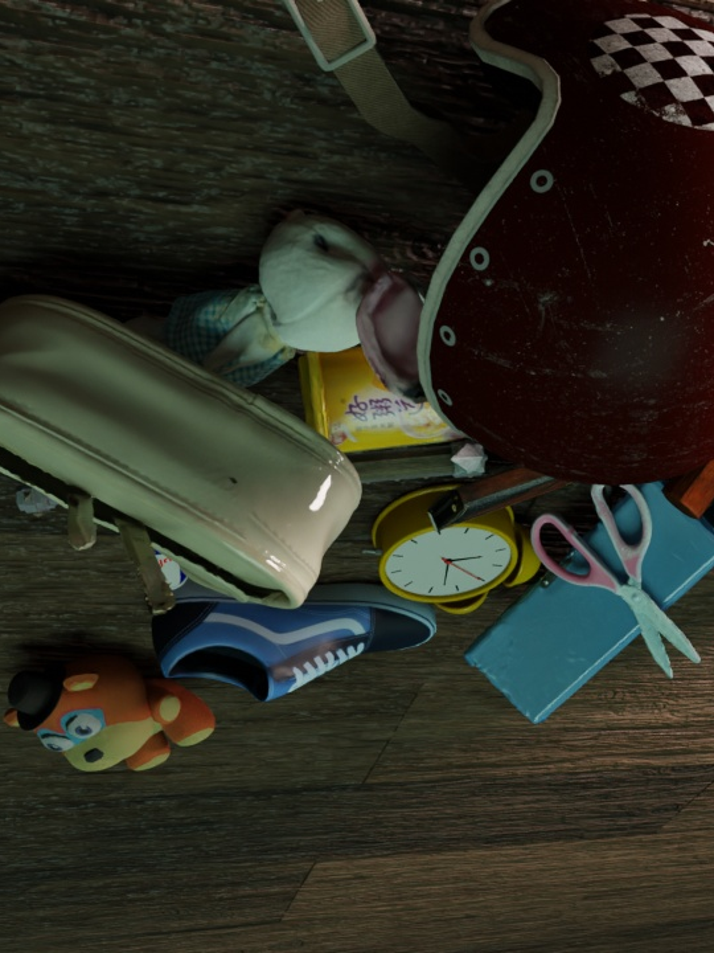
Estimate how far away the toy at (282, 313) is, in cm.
69.4
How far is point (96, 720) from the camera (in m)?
0.987
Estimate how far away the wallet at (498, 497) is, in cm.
88.1
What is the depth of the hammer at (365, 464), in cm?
81.3
